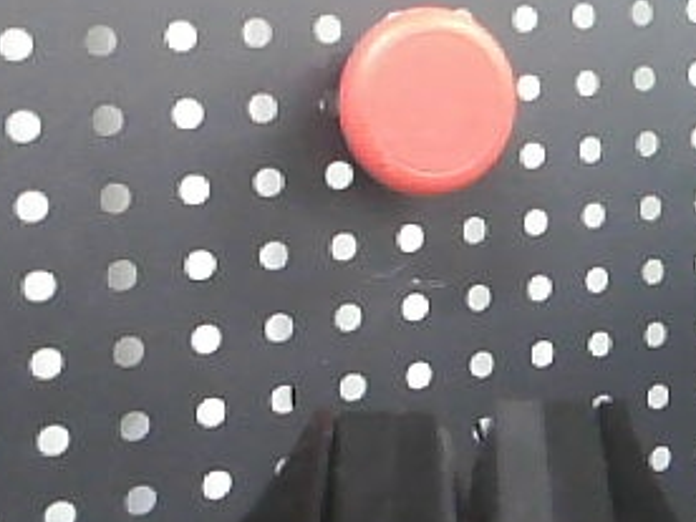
The camera sees the spot at column 21, row 34 at a depth of 0.246 m.
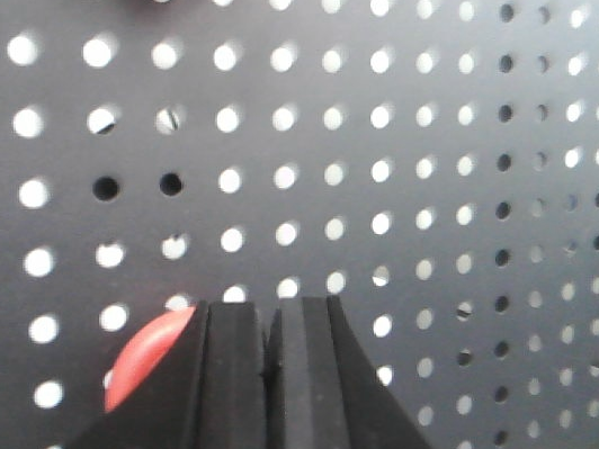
The camera sees the spot at column 513, row 99 at a depth of 0.187 m.
